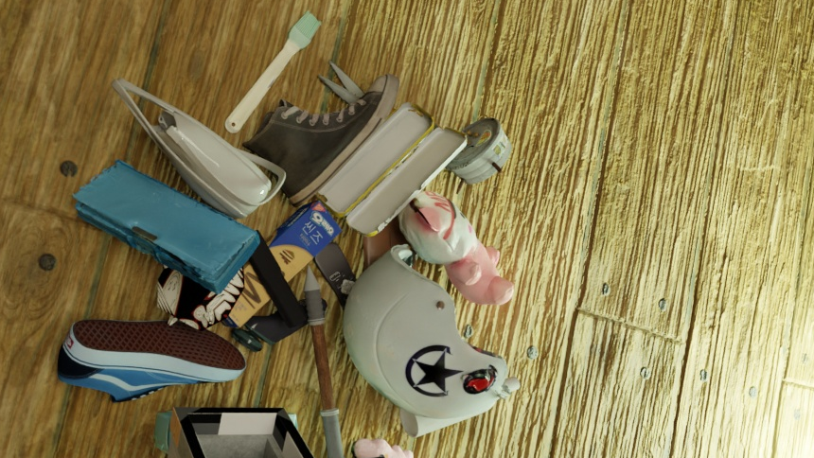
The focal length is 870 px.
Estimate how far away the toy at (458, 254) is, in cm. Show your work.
Opposite edges: (410, 201), (505, 303)
Physical size ≈ 20.4 cm
Apparent size = √((505 - 410)² + (303 - 201)²) = 139 px
Distance = focal length × physical size / apparent size = 870 × 20.4 / 139 = 127.7 cm
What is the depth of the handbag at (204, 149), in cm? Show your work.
Opposite edges: (112, 86), (283, 184)
Physical size ≈ 24.1 cm
Apparent size = √((283 - 112)² + (184 - 86)²) = 197 px
Distance = focal length × physical size / apparent size = 870 × 24.1 / 197 = 106.4 cm
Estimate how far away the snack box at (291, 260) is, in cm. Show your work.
Opposite edges: (225, 322), (333, 217)
Physical size ≈ 20.6 cm
Apparent size = √((333 - 225)² + (322 - 217)²) = 151 px
Distance = focal length × physical size / apparent size = 870 × 20.6 / 151 = 118.7 cm
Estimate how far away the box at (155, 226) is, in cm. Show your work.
Opposite edges: (89, 182), (243, 266)
Physical size ≈ 21.4 cm
Apparent size = √((243 - 89)² + (266 - 182)²) = 175 px
Distance = focal length × physical size / apparent size = 870 × 21.4 / 175 = 106.4 cm
